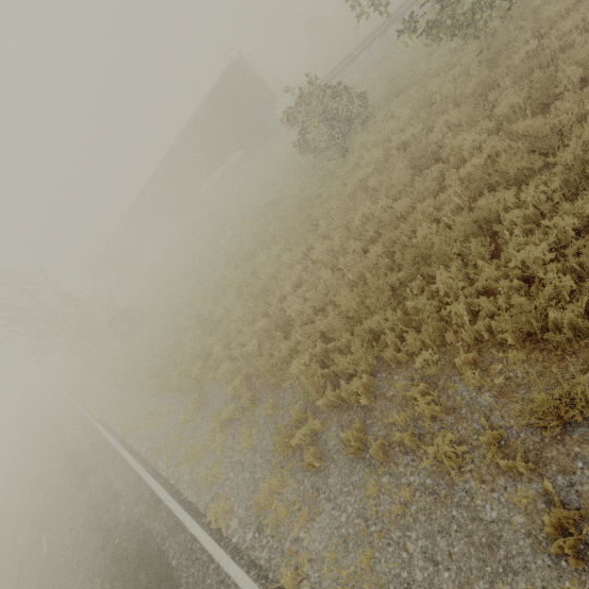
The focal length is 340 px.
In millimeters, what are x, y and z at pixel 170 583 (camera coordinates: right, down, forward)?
(-2233, 5210, 6160)

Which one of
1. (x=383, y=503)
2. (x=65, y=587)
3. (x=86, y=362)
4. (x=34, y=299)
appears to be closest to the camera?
(x=383, y=503)

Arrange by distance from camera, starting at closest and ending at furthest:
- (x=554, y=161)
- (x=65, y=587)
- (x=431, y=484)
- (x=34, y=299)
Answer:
(x=431, y=484) → (x=554, y=161) → (x=65, y=587) → (x=34, y=299)

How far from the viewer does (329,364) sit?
633 centimetres

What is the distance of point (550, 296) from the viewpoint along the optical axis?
4.20 meters

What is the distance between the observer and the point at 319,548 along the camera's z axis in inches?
184

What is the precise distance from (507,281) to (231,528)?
20.2 feet

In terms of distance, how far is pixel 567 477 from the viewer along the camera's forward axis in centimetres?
321

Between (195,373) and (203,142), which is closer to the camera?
(195,373)

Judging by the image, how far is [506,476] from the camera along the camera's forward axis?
11.7ft

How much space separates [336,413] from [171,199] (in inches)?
1199

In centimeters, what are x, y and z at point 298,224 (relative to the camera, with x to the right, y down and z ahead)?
(12, -224, 1095)

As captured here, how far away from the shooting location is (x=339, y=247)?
8.62 metres

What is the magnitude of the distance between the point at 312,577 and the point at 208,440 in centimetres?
445

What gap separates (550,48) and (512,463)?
8.48 metres

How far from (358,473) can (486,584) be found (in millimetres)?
1913

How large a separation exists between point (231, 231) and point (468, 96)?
13.1m

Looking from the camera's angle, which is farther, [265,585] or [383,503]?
[265,585]

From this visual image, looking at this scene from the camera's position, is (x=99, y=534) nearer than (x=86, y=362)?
Yes

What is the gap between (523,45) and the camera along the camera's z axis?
741cm
